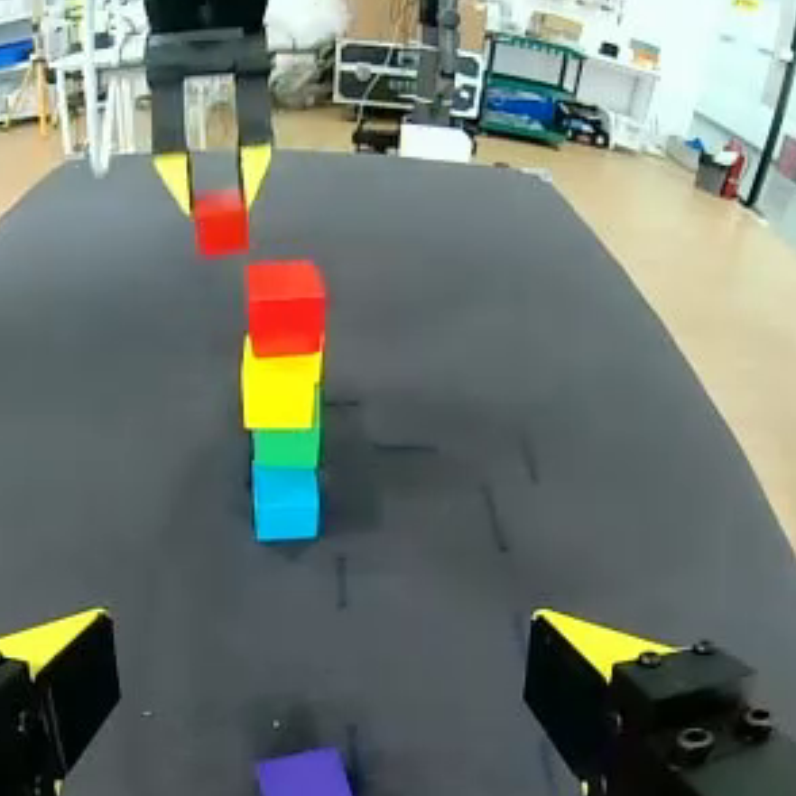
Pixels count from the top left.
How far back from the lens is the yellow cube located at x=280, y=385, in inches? 9.4 in
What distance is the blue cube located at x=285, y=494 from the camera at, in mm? 265 mm
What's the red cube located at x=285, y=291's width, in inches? 1.2 in
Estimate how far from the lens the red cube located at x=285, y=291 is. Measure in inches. 8.9 in
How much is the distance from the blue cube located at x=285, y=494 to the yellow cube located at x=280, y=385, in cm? 5.5 cm
